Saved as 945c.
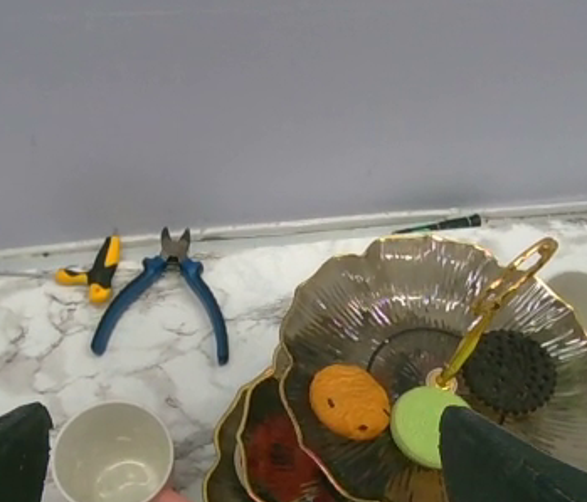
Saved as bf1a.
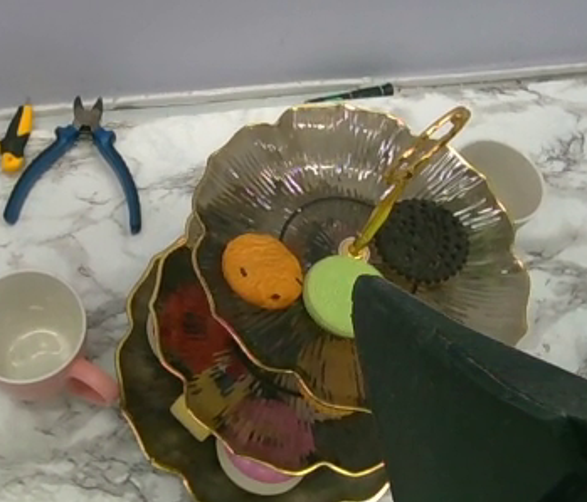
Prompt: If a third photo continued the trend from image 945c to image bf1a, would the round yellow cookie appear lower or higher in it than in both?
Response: higher

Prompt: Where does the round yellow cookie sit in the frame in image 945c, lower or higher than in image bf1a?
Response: lower

